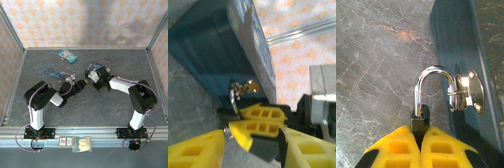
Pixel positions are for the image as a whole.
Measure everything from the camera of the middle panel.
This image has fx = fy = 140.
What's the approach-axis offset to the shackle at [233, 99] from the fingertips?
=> It's 5.8 cm.
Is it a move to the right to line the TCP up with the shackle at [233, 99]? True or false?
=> false
